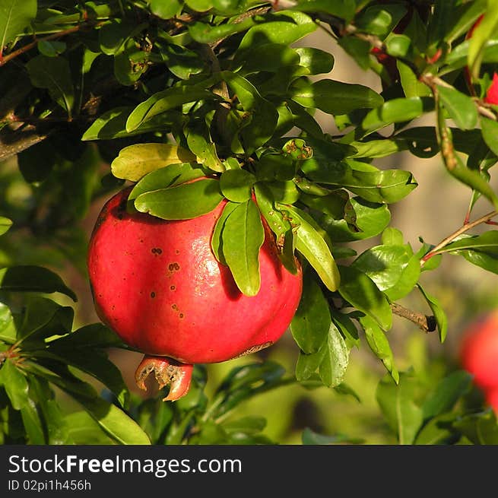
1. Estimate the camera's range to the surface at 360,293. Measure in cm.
The estimated depth of the surface at 360,293 from the camera is 46 centimeters.
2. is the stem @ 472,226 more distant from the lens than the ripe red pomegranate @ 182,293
yes
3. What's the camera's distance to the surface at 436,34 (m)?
Along the camera's viewing axis, the surface at 436,34 is 0.40 meters out.
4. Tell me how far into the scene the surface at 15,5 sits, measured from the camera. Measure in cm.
The camera is separated from the surface at 15,5 by 43 centimeters.
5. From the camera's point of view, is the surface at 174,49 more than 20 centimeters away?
yes
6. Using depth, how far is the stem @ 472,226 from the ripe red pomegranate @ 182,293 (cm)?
As the crow flies, the stem @ 472,226 to the ripe red pomegranate @ 182,293 is 15 centimeters.
